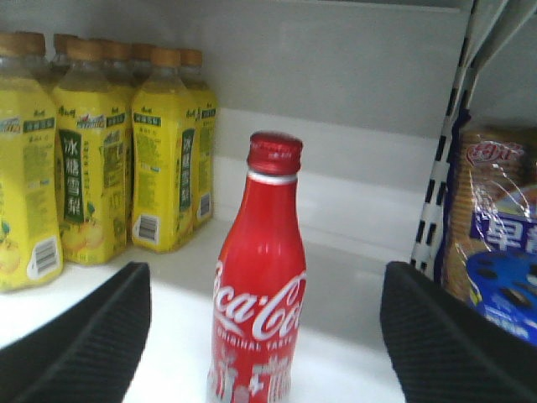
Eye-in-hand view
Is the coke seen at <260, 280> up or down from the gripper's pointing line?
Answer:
down
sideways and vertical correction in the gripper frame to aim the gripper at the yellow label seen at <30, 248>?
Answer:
20.6 centimetres to the left / 10.8 centimetres down
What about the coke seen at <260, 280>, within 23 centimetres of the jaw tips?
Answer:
yes
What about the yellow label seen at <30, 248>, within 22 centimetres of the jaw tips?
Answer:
no
